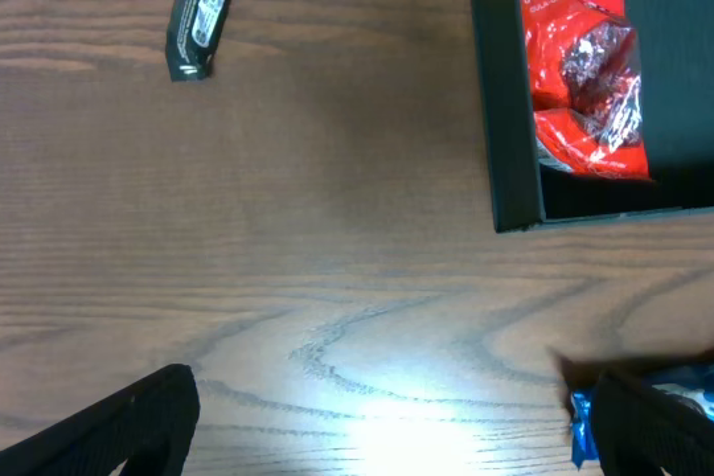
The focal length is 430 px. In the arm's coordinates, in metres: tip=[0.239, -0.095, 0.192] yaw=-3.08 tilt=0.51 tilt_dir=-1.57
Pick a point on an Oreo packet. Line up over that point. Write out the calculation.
Oreo packet: at (183, 53)
Going straight down, the gripper lands at: (378, 304)
Error right in the image ≈ -0.131 m
Error up in the image ≈ 0.164 m
Image right, in the arm's axes = (cos(yaw), sin(yaw)) = (cos(-3.08), sin(-3.08)) = (-0.998, -0.062)
Image up, in the arm's axes = (-sin(yaw), cos(yaw)) = (0.062, -0.998)
Move = error right × image right + error up × image up = -0.131 × (-0.998, -0.062) + 0.164 × (0.062, -0.998) = (0.141, -0.156) m
Target = tip + move = (0.239, -0.095) + (0.141, -0.156) = (0.380, -0.251) m
Distance to move = √(0.141² + (-0.156)²) = 0.210 m
Lined up before moving (within 0.02 m)? 0.210 ≥ 0.02, so no
